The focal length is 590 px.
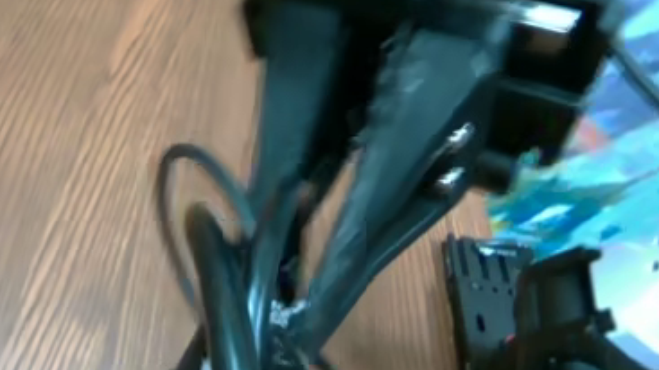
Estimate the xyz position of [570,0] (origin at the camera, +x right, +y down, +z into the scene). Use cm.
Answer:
(5.9, -4.6, 15.0)

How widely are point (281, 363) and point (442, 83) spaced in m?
0.086

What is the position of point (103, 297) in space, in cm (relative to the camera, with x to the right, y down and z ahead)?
(-18.5, 9.2, 46.3)

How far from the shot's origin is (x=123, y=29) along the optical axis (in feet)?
2.189

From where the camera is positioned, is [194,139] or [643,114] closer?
[194,139]

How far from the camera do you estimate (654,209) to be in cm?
123.3

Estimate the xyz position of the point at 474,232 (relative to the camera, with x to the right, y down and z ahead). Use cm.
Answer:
(14.5, 4.7, 62.4)

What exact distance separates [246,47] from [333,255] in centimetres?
60.9

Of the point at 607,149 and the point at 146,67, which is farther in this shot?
the point at 607,149

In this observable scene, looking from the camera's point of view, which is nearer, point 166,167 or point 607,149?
point 166,167

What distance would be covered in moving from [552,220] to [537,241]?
0.075 m

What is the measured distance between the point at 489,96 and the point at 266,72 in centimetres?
5.7

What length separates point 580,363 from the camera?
37.9 centimetres

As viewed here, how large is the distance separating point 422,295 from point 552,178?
0.707 metres

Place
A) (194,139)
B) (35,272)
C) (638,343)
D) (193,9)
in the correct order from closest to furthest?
(638,343) → (35,272) → (194,139) → (193,9)

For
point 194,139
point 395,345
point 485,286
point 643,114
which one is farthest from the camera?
point 643,114

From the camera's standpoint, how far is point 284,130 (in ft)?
0.478

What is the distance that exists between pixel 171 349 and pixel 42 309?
0.107 m

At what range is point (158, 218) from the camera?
52.3 centimetres

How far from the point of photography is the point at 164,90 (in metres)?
0.625

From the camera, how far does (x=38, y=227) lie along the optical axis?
0.482 meters

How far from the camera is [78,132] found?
0.557 m

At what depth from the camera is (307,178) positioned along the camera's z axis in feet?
0.518
